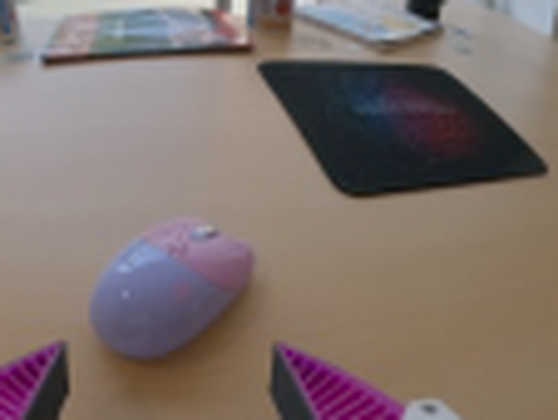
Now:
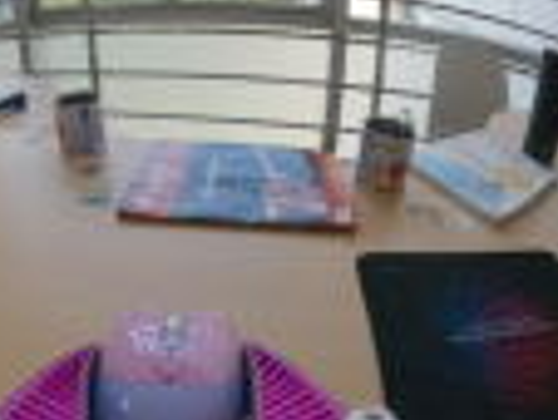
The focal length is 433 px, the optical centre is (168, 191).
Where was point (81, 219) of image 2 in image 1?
[8, 76]
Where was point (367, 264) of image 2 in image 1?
[268, 67]
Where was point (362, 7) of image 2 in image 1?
out of view
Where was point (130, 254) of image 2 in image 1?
[59, 83]
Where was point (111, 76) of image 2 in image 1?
hidden
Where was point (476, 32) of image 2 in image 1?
out of view
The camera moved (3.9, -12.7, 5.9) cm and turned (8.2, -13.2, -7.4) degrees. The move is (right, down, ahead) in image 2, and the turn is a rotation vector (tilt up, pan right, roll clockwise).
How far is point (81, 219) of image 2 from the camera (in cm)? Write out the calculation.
Match in image 1: (8, 76)
Lens distortion: too large to triangulate
Estimated depth ≈ 50.5 cm
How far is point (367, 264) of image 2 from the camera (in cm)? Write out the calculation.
Match in image 1: (268, 67)
Lens distortion: too large to triangulate
Estimated depth ≈ 40.1 cm
